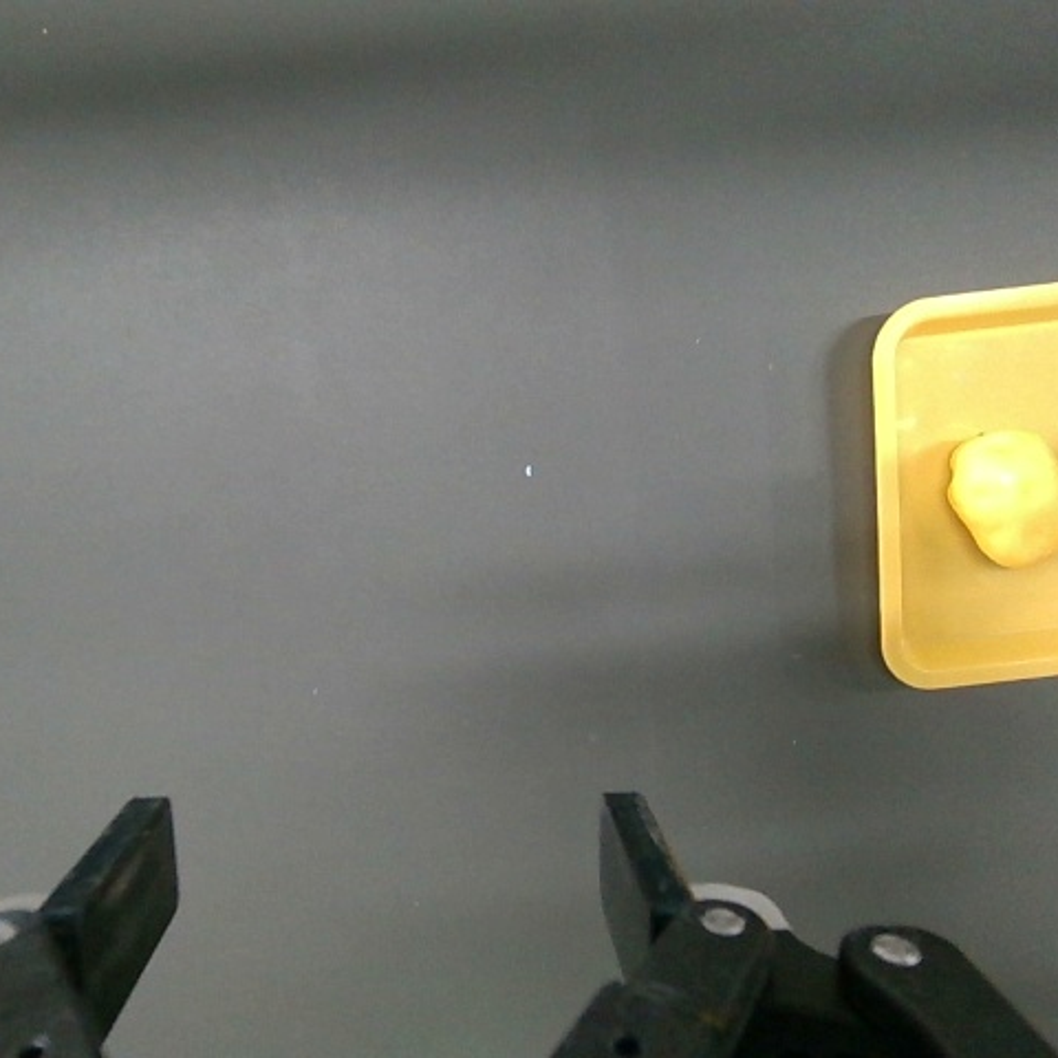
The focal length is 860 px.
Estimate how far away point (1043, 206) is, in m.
0.564
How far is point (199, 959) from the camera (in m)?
0.644
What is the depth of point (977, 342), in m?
0.574
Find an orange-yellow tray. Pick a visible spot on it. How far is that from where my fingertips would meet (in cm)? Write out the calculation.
Where the fingertips would meet: pixel (389, 861), depth ≈ 16.4 cm
Orange-yellow tray: pixel (1032, 358), depth ≈ 57.6 cm
Ahead = object depth - fingertip depth = 57.6 - 16.4 = 41.2 cm
Right of the fingertips ≈ 41.1 cm
Down from the fingertips ≈ -18.5 cm
Straight-line distance = √(ahead² + right² + down²) = √(41.2² + 41.1² + (-18.5)²) = 61.1 cm
